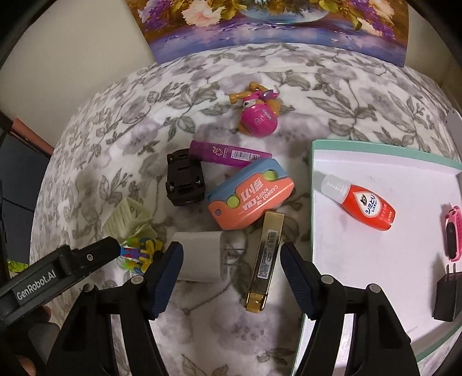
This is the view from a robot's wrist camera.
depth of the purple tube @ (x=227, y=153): 0.160 m
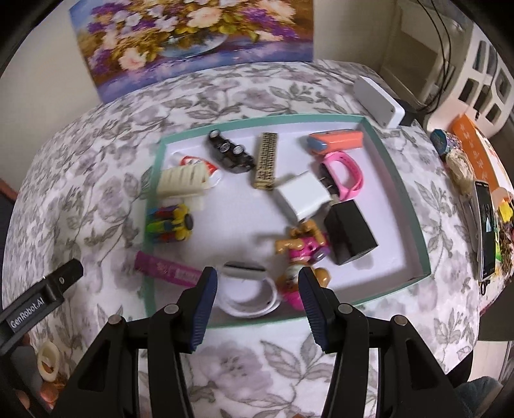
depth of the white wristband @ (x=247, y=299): 0.177 m
